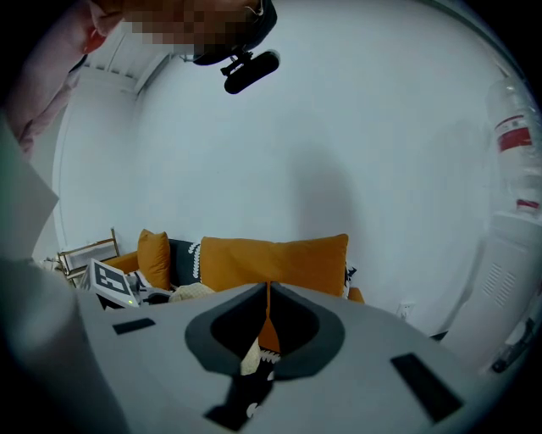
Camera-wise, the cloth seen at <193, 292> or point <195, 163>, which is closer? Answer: cloth seen at <193, 292>
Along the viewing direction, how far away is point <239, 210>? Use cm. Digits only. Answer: 53.9
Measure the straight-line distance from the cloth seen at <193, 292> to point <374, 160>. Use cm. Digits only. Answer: 60.6
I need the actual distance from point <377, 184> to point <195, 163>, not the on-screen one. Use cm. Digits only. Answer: 82.6
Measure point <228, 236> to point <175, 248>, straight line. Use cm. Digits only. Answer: 45.1
